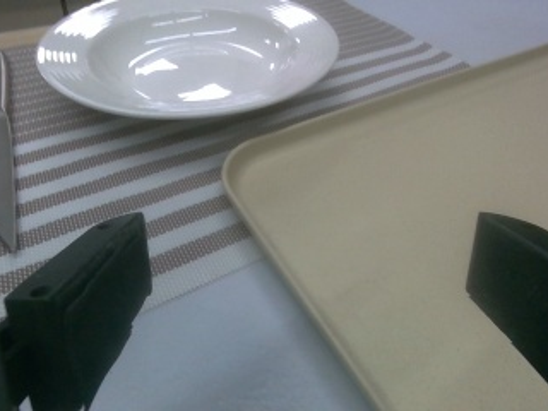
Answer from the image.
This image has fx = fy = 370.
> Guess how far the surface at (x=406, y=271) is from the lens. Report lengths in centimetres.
Approximately 18.0 centimetres.
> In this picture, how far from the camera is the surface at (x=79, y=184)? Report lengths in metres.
Approximately 0.210 metres.
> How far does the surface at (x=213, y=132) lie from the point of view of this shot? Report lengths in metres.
Approximately 0.249 metres.
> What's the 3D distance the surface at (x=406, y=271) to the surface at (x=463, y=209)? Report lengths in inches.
Approximately 2.3 inches.
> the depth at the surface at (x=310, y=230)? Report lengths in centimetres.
Approximately 19.3 centimetres.
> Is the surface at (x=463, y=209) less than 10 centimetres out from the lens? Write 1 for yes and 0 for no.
0
